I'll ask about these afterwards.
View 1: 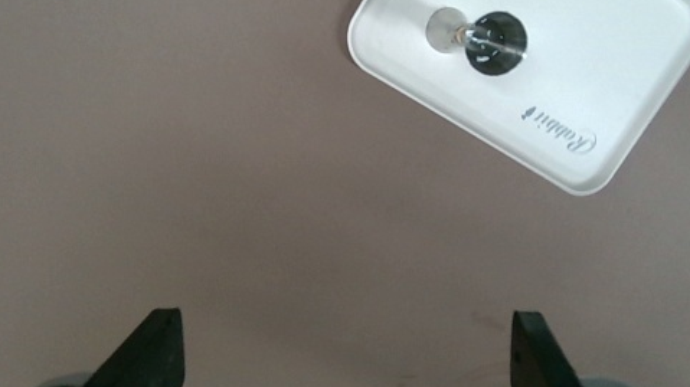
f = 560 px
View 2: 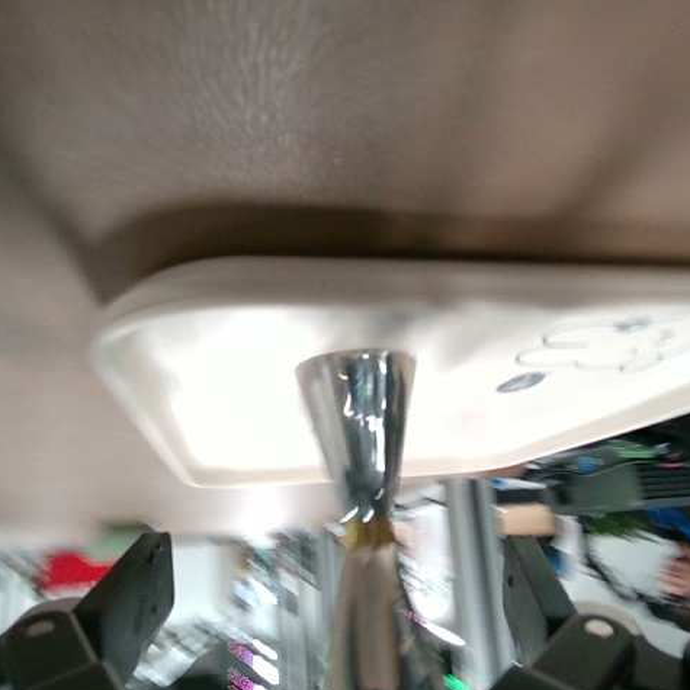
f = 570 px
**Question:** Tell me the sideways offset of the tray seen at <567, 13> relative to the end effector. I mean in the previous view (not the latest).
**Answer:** right 18.4 cm

